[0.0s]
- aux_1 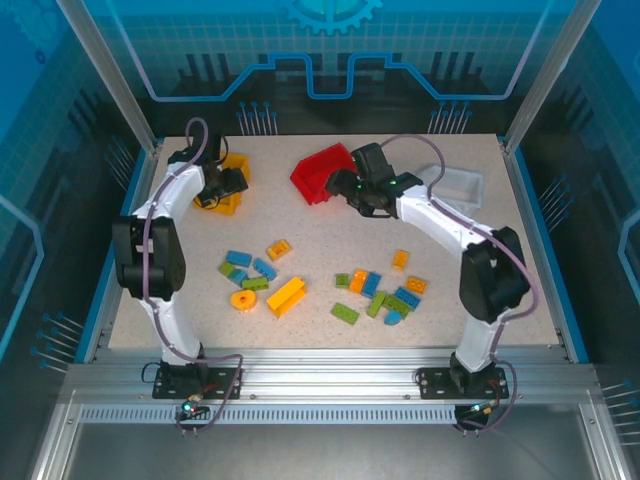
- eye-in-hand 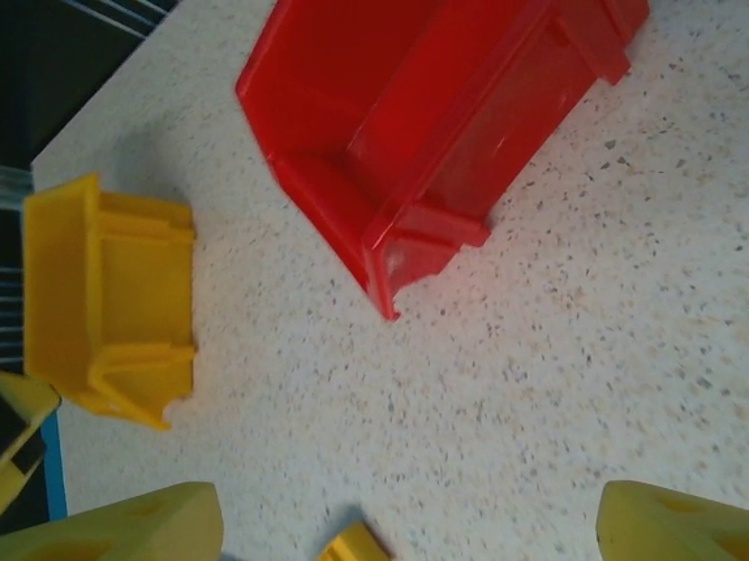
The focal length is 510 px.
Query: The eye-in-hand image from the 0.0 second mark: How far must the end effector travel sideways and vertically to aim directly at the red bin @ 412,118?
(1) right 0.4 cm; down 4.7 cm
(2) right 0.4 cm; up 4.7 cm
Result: (2)
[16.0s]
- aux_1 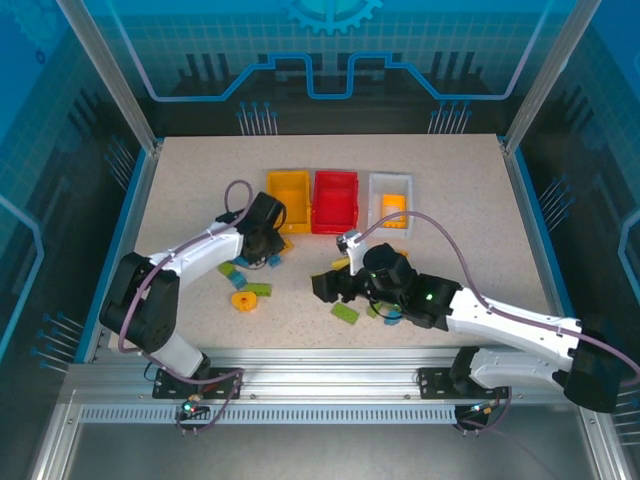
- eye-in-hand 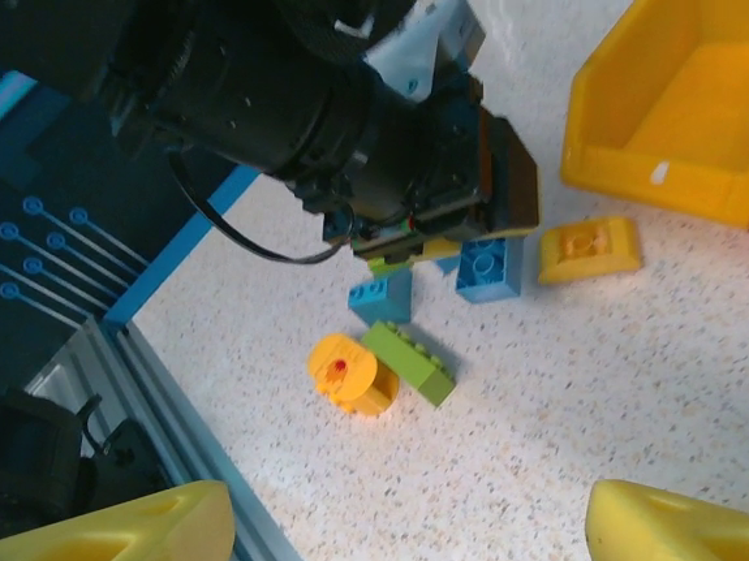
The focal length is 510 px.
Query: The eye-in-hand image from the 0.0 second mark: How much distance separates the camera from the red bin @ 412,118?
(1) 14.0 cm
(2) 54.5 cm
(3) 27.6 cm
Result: (3)
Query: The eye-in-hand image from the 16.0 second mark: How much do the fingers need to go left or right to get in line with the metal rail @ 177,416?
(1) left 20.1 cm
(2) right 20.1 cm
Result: (1)
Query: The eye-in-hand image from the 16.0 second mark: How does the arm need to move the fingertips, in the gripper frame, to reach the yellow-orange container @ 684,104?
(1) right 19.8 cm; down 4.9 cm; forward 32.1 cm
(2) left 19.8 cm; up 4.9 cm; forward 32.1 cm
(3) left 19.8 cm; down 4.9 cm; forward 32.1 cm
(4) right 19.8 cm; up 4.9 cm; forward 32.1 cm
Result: (4)
